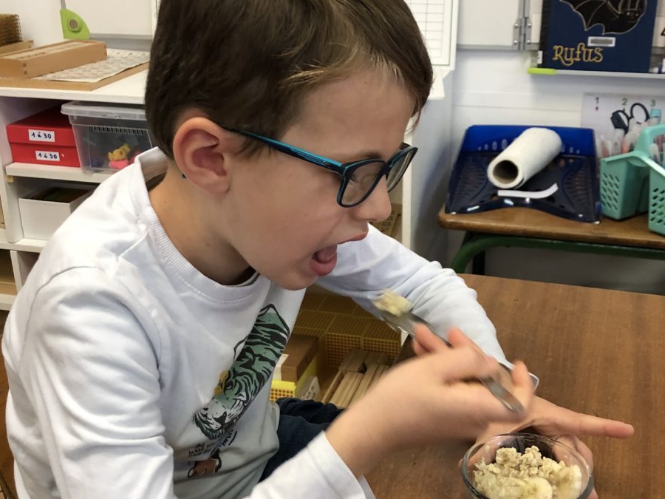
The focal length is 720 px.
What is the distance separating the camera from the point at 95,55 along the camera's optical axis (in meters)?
1.88

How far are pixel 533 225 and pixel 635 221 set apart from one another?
228 millimetres

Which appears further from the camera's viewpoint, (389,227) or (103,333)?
(389,227)

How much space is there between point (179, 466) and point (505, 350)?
42 cm

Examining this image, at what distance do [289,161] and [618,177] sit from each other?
1.04 metres

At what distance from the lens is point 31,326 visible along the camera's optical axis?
0.69m

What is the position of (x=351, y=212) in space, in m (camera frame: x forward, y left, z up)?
(0.70, -0.02, 0.04)

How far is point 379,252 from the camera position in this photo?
1.03 meters

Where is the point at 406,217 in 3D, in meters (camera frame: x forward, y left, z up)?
(1.57, -0.16, 0.07)

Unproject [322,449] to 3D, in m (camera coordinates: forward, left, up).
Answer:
(0.64, 0.01, -0.18)

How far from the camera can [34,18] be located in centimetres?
207

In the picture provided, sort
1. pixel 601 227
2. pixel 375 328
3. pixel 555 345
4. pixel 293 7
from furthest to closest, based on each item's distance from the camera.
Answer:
pixel 375 328
pixel 601 227
pixel 555 345
pixel 293 7

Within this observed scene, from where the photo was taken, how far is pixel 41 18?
207 centimetres

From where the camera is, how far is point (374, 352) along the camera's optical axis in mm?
1796

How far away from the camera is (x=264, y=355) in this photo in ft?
2.88

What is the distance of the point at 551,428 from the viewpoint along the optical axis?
0.72 metres

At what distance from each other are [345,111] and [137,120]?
1.10 m

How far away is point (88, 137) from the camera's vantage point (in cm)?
170

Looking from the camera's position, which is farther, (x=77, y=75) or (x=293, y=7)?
(x=77, y=75)

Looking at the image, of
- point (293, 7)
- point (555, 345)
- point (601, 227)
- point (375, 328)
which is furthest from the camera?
point (375, 328)

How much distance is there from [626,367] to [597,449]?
17 cm

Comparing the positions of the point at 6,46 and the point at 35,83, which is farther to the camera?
the point at 6,46

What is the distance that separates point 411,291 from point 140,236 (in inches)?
17.1
